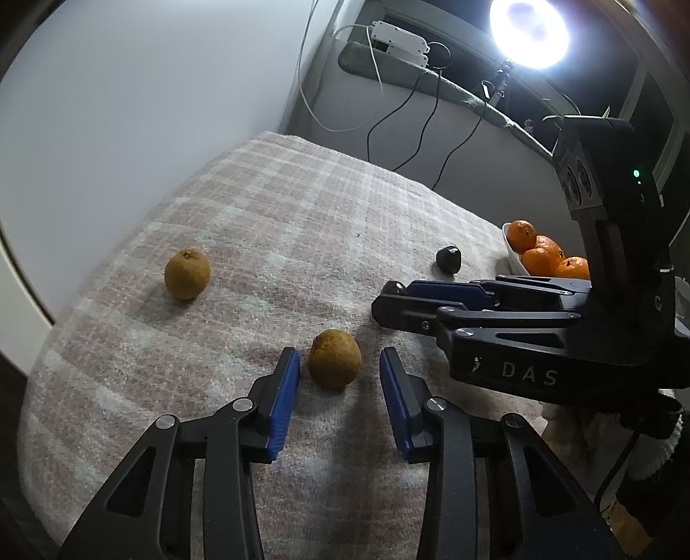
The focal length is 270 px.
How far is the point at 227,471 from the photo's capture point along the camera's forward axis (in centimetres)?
5.0

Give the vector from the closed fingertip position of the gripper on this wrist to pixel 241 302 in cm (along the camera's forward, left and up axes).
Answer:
(0.7, 5.4, 2.6)

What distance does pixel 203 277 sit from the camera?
4.91 inches

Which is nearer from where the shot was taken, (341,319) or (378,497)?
(378,497)

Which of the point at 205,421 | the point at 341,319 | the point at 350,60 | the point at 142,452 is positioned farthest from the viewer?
the point at 350,60

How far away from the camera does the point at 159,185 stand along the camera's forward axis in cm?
17.8

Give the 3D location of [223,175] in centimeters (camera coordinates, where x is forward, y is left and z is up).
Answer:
(21.5, 10.9, 10.4)

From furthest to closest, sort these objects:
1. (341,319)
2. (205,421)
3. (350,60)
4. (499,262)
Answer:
(350,60)
(499,262)
(341,319)
(205,421)

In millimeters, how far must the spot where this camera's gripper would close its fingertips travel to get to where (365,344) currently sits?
21

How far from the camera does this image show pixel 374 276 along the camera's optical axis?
0.616ft

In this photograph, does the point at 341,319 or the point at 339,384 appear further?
the point at 341,319

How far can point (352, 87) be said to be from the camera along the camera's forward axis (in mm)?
466

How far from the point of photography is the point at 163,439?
5.5cm

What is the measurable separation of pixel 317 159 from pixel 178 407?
296 mm

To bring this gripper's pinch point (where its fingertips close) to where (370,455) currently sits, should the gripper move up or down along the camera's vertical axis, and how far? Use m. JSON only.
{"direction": "down", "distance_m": 0.042}

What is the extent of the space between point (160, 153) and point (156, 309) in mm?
139

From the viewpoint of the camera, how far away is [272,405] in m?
0.078

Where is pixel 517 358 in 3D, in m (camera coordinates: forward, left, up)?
(0.067, -0.055, -0.022)

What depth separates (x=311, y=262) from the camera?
0.575 feet

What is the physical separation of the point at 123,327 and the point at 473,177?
717mm

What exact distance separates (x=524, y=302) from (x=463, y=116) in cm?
55.0

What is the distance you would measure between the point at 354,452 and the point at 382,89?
0.622m

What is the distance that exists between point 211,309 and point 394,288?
10.7cm

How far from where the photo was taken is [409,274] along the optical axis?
0.207 m

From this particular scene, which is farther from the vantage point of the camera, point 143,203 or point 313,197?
point 313,197

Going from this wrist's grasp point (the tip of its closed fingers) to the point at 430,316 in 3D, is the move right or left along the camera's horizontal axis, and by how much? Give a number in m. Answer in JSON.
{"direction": "right", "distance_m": 0.043}

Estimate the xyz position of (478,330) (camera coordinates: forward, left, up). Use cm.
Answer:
(8.6, -5.0, -1.6)
